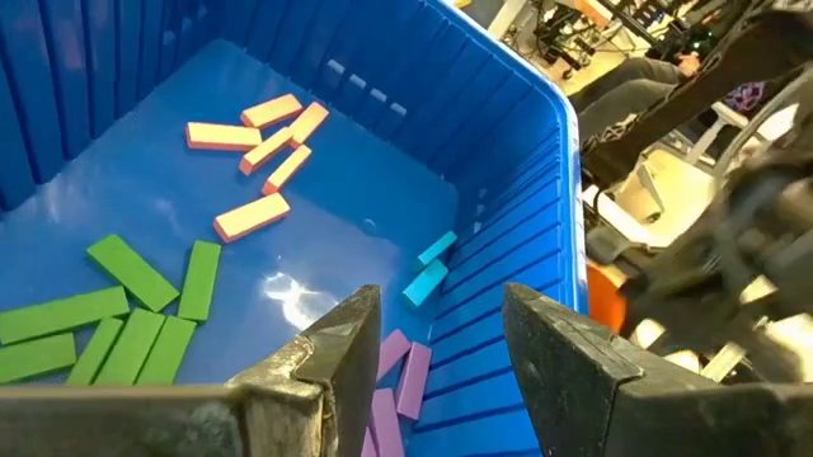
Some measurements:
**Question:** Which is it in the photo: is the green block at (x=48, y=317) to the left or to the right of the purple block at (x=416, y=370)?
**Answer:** left

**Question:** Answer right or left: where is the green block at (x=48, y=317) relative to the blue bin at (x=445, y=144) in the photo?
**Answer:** left

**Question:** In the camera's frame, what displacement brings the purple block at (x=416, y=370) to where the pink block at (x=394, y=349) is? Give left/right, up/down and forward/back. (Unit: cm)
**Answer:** left 1.8 centimeters; up 1.6 centimeters; forward 0.2 centimeters

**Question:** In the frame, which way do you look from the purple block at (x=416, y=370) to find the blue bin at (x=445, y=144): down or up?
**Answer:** up

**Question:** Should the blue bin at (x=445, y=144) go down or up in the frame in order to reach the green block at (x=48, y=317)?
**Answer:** down

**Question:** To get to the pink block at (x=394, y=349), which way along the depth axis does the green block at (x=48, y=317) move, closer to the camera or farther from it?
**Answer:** farther

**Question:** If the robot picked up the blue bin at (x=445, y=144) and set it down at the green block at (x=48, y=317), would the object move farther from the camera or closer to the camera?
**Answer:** closer

